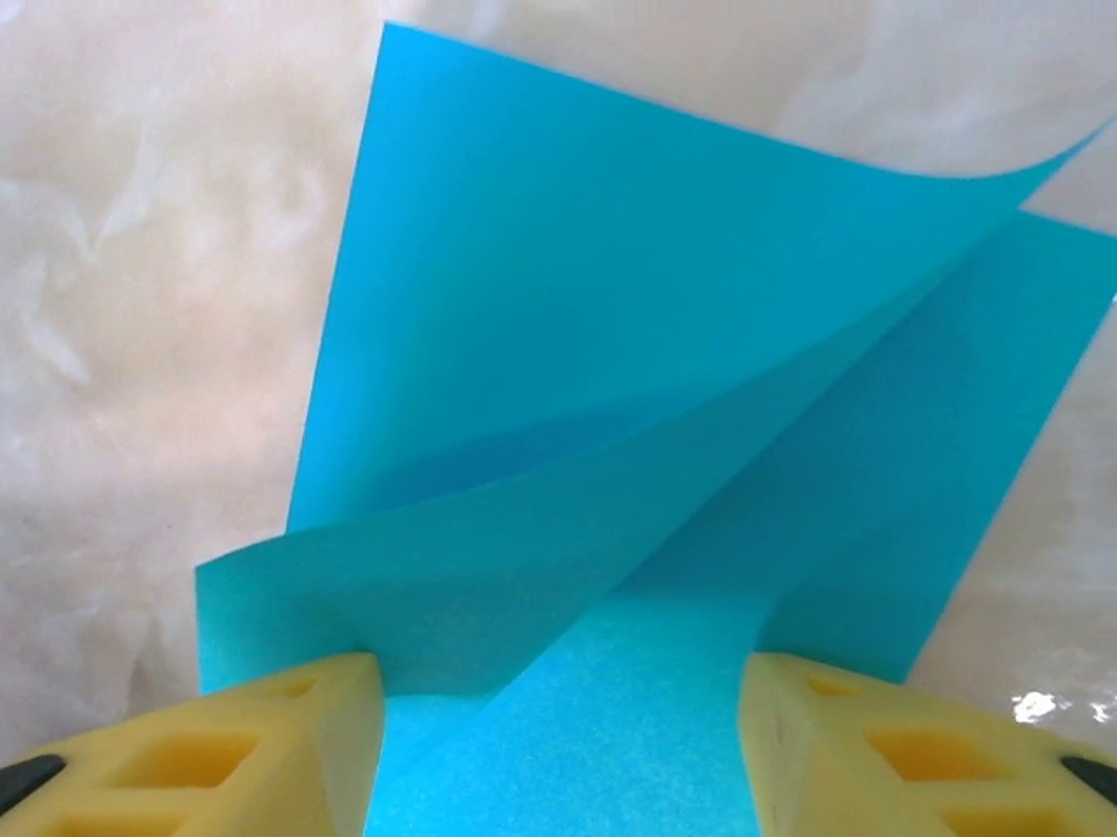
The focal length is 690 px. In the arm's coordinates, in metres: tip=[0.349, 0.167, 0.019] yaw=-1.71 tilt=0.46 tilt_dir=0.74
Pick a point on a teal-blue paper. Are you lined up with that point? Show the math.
Teal-blue paper: at (685, 393)
Spot straight below the gripper: (586, 652)
Gap right in the picture ≈ 0.014 m
Gap up in the picture ≈ 0.039 m
Picture right, in the arm's axes = (cos(yaw), sin(yaw)) = (cos(-1.71), sin(-1.71)) = (-0.139, -0.990)
Picture up, in the arm's axes = (-sin(yaw), cos(yaw)) = (0.990, -0.139)
Move = gap right * picture right + gap up * picture up = 0.014 * (-0.139, -0.990) + 0.039 * (0.990, -0.139) = (0.037, -0.019) m
Target = tip + move = (0.349, 0.167) + (0.037, -0.019) = (0.386, 0.148) m
Length of the move = sqrt(0.037^2 + (-0.019)^2) = 0.042 m
Lined up (within 0.02 m)? 0.042 >= 0.02, so no
